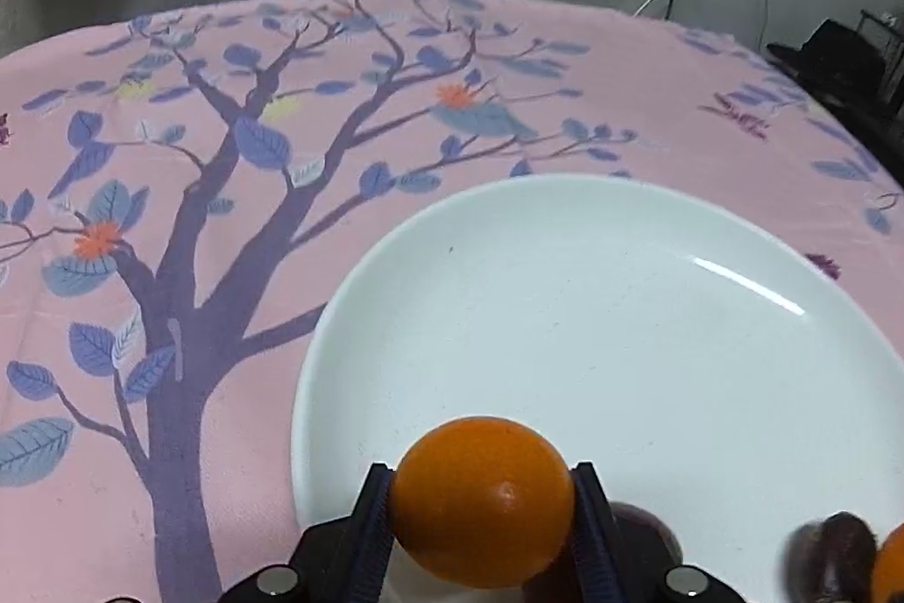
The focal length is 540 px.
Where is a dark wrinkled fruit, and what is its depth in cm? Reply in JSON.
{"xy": [835, 551], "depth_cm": 13.8}
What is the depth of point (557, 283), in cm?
22.2
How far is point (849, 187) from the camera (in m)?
0.352
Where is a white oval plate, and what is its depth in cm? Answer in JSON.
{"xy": [635, 322], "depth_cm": 22.2}
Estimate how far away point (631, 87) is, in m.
0.397
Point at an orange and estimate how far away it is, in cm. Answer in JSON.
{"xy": [479, 496], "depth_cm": 9.7}
